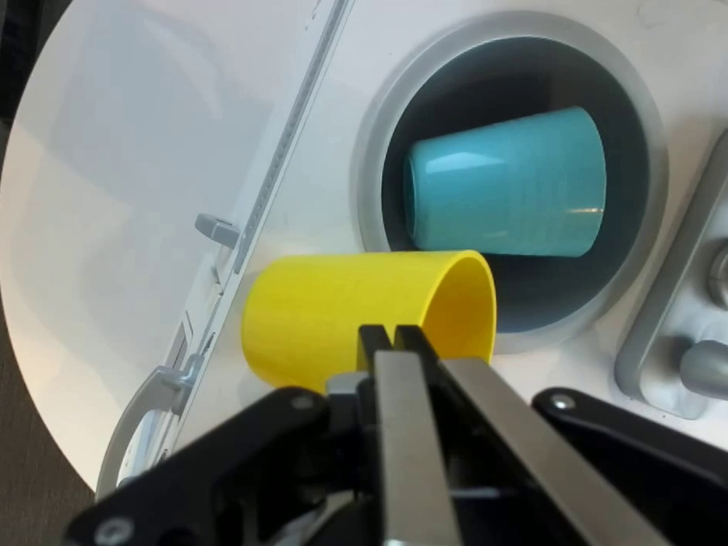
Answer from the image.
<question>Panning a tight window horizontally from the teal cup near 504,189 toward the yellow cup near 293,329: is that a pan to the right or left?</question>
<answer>left</answer>
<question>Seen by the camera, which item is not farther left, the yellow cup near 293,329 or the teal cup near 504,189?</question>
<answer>the teal cup</answer>
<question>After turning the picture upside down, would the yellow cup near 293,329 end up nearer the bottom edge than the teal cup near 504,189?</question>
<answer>no</answer>
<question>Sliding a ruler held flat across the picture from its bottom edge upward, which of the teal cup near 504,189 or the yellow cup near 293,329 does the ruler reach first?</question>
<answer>the yellow cup</answer>
